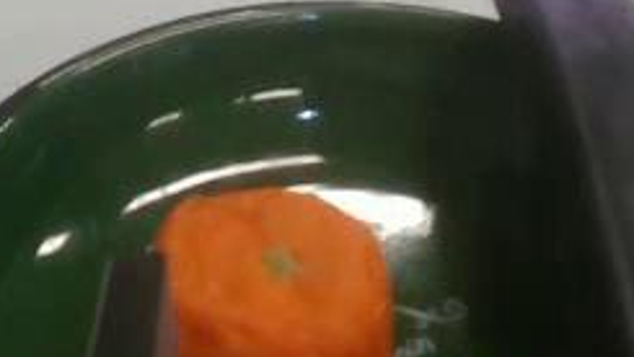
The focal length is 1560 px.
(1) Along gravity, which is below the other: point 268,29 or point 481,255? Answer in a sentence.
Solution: Of point 268,29 and point 481,255, point 481,255 is lower.
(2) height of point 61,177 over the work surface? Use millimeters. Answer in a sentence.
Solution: Relative to the work surface, the height of point 61,177 is 19 mm.
